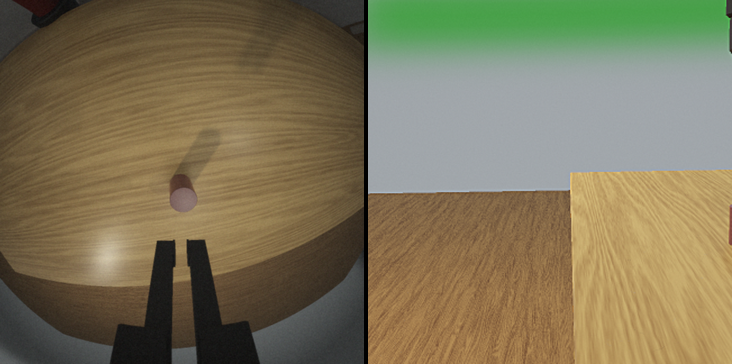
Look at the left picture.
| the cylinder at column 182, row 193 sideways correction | 0.3 centimetres right. |
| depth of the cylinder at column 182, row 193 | 18.4 centimetres. |
